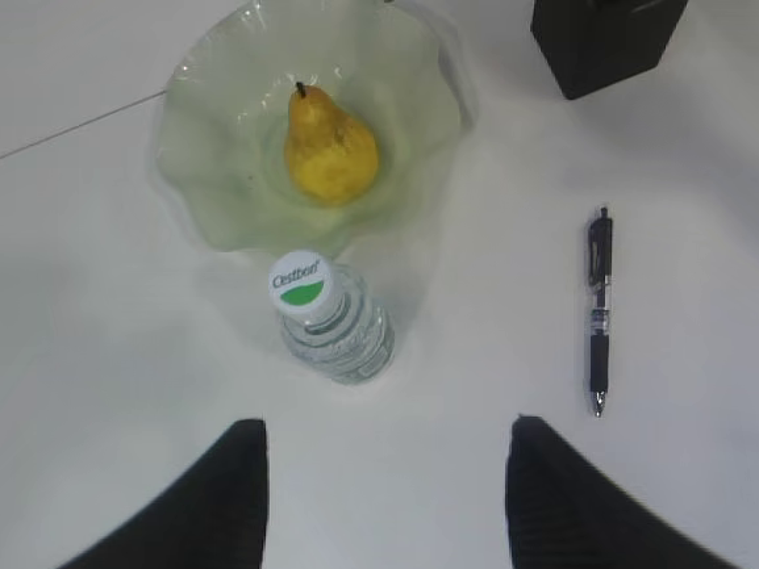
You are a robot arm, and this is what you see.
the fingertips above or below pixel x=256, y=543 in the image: above
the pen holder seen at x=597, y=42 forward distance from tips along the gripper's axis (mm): 359
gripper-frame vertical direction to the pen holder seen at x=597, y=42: up
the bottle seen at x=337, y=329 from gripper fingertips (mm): 211
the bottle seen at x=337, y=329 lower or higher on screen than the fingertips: higher
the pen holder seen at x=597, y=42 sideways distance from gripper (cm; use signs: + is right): 14.3
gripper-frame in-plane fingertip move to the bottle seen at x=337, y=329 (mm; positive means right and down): -22, 62
